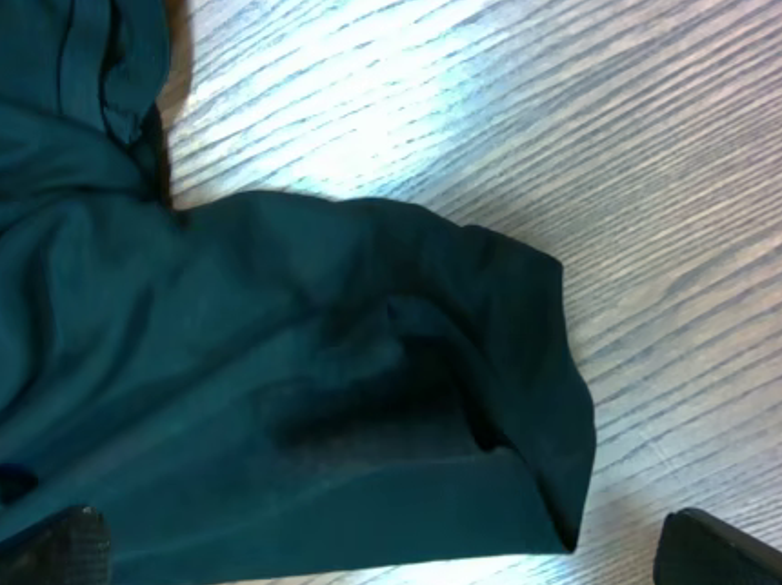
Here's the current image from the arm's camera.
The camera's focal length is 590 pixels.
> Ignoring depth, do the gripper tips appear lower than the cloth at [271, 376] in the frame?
Yes.
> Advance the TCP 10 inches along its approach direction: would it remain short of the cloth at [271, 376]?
No.
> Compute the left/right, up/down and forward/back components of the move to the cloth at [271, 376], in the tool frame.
1.9 inches to the left, 2.1 inches down and 5.8 inches forward.
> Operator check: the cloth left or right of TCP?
Left.
